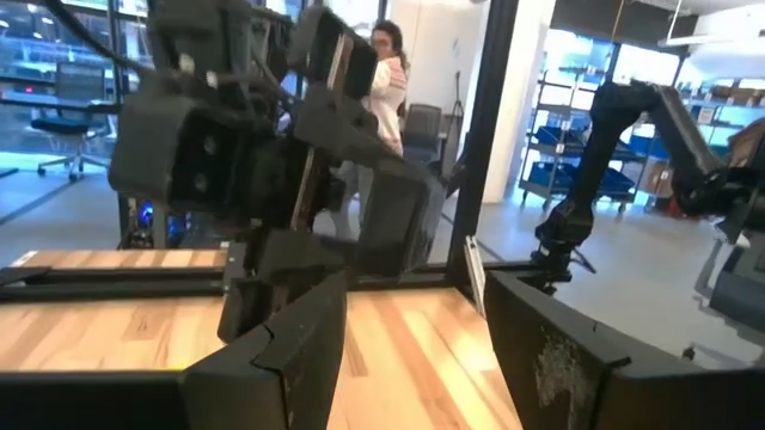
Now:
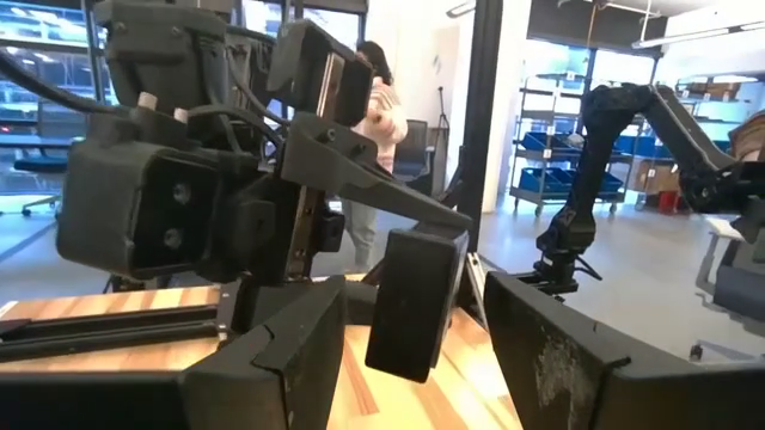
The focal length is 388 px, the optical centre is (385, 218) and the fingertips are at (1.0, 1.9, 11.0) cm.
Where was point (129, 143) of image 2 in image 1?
[172, 97]
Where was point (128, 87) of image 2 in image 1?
[164, 54]
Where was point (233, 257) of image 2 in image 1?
[249, 205]
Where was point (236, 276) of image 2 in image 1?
[249, 222]
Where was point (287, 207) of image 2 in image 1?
[296, 165]
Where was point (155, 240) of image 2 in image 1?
[188, 182]
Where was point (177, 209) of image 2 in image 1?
[205, 159]
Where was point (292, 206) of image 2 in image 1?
[300, 165]
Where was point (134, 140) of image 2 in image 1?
[176, 94]
